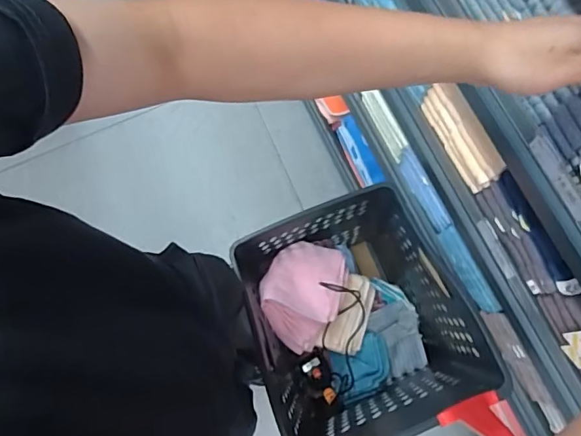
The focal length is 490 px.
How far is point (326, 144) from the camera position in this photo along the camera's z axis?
162.4 centimetres

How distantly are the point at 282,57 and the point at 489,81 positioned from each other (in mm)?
158

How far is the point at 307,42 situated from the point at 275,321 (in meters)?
0.845

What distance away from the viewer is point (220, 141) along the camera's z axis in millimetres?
1816

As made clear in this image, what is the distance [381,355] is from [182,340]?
0.831m

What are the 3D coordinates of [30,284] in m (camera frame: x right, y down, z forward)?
(-0.149, 0.038, 0.287)

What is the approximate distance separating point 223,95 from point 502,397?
28.00 inches

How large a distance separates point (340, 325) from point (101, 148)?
44.81 inches

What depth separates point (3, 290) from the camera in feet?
0.880

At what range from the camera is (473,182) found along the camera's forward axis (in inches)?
31.53

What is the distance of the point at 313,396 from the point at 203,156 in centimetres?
95.9

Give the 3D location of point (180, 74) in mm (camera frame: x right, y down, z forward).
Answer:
(-80, -105, 362)

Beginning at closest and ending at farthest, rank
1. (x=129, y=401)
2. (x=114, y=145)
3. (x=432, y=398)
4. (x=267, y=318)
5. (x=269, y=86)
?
(x=129, y=401) → (x=269, y=86) → (x=432, y=398) → (x=267, y=318) → (x=114, y=145)

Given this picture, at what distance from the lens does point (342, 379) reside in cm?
114.4

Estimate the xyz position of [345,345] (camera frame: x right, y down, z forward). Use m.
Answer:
(0.131, 0.304, 1.157)

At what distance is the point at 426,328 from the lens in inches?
48.75

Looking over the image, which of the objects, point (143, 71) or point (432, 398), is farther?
point (432, 398)

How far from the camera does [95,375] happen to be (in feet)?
1.038

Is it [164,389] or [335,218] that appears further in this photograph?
[335,218]

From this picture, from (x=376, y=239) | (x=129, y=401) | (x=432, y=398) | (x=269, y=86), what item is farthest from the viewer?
(x=376, y=239)

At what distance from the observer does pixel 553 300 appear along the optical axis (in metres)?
0.713

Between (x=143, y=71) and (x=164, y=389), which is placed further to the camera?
(x=164, y=389)

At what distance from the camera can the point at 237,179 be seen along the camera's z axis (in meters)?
1.791
